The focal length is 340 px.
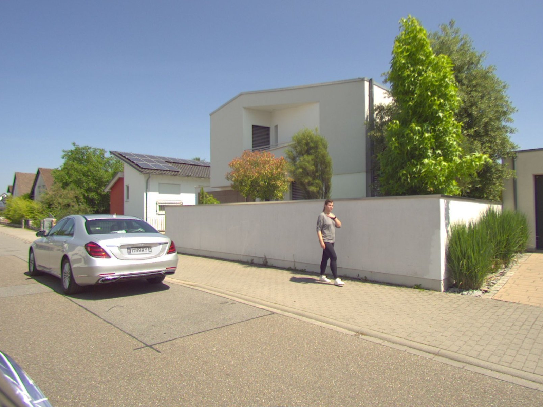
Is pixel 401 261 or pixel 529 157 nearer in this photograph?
pixel 401 261

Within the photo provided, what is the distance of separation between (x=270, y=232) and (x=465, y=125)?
207 inches

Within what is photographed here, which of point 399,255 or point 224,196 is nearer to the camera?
point 399,255

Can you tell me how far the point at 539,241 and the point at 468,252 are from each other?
5.64m

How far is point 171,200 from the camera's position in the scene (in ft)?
84.8

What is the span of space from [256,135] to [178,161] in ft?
52.2

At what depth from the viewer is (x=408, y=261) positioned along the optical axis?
21.5ft

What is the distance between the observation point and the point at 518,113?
9.39 m

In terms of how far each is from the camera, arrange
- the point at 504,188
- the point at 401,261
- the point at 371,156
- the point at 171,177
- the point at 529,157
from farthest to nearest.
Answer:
the point at 171,177 → the point at 371,156 → the point at 529,157 → the point at 504,188 → the point at 401,261

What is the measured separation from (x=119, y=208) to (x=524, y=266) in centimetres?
2801

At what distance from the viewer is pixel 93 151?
44747mm

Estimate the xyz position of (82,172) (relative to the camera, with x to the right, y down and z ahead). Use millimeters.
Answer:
(-23051, -3634, 41959)

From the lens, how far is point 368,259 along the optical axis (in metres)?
7.16

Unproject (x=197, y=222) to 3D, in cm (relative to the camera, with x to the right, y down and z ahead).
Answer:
(-259, 65, 1200)

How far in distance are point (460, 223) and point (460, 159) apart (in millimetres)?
1241

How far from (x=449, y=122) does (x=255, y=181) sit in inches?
264

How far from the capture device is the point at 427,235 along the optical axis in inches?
249

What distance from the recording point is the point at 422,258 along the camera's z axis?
20.9 ft

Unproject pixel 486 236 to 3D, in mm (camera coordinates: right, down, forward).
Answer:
(3908, 593, 6058)

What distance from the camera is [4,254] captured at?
1496cm

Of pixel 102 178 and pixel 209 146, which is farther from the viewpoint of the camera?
pixel 102 178

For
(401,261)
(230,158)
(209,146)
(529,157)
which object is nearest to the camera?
(401,261)

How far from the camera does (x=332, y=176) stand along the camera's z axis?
28.6 ft
